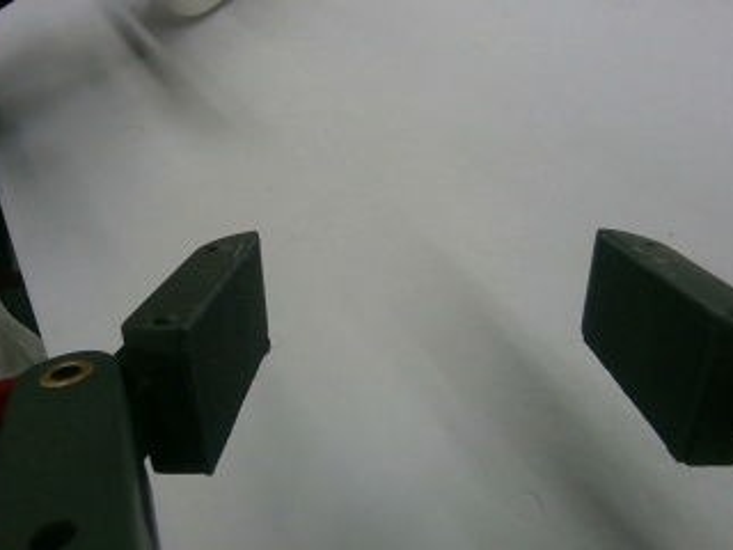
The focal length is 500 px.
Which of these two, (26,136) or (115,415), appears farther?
(26,136)

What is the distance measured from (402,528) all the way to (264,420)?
0.179 ft

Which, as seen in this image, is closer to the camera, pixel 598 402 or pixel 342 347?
pixel 598 402

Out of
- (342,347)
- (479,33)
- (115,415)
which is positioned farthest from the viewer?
(479,33)

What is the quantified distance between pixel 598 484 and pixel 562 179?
9.9 cm

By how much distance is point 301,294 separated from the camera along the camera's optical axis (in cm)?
17.9

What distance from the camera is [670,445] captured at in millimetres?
77

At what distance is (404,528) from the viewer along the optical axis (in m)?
0.127

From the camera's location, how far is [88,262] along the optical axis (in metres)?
0.230

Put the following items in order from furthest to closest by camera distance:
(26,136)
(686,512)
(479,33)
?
(26,136) > (479,33) > (686,512)

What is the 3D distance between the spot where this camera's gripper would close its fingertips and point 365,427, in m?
0.053

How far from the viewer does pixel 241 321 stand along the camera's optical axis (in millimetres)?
93

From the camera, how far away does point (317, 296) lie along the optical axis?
0.177 metres

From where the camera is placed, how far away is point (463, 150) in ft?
0.626

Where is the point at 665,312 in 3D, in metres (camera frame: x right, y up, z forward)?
(0.048, -0.006, 0.077)

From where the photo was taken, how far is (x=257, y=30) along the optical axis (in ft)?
0.969

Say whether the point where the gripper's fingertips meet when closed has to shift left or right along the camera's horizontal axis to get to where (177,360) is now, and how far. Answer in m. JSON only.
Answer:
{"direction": "left", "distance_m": 0.041}

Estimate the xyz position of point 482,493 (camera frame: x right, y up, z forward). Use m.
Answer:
(0.030, -0.056, 0.125)

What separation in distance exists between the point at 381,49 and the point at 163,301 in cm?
20.5

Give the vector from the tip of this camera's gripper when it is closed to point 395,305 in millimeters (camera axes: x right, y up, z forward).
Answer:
(-5, -4, 52)

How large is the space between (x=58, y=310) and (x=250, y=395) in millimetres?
112

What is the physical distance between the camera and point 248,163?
230 millimetres

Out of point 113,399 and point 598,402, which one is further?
point 598,402

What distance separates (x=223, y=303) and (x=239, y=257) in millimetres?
13

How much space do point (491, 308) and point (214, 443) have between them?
9.7 centimetres

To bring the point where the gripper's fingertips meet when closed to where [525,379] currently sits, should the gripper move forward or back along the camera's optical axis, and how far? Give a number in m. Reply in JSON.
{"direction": "forward", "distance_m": 0.025}

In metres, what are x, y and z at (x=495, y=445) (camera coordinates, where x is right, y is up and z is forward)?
(0.034, -0.045, 0.130)
